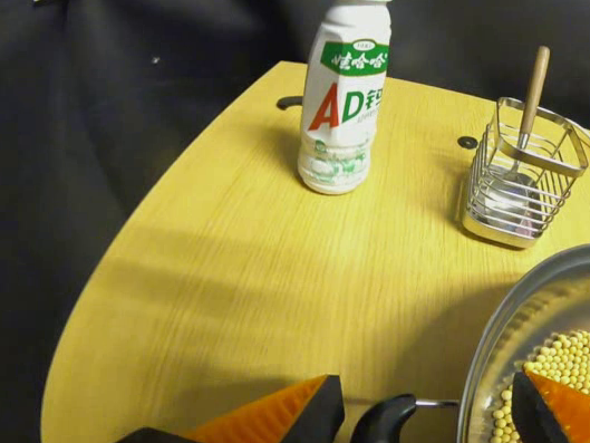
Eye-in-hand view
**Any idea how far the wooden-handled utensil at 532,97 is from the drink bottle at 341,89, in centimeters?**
17.2cm

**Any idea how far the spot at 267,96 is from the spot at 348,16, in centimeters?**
25.2cm

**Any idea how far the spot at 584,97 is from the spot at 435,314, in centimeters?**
57.7cm

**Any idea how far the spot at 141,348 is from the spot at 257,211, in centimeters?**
15.0cm

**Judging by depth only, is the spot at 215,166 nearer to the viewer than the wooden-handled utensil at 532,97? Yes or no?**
no

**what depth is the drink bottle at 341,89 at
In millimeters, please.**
233mm

